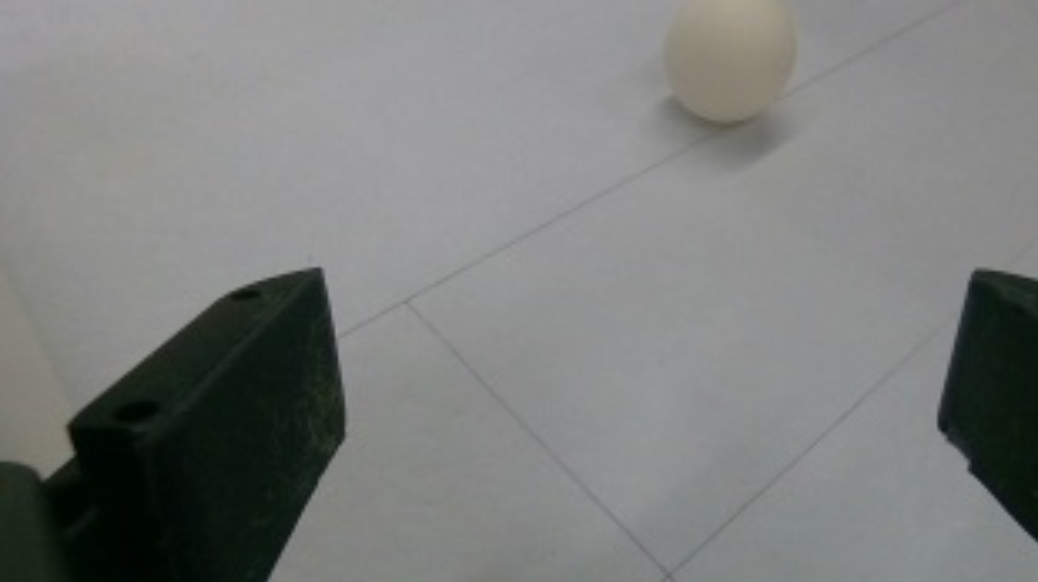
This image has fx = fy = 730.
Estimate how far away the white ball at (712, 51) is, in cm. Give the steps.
Actual size ≈ 3.7 cm
Endpoints: (668, 51), (795, 51)
Size in the image = 795 − 668 = 127 px
Depth = focal length × actual size / size in the image = 730 × 3.7 / 127 = 21.3 cm
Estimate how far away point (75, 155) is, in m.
0.21
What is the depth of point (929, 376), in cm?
17.5
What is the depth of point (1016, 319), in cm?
8.5
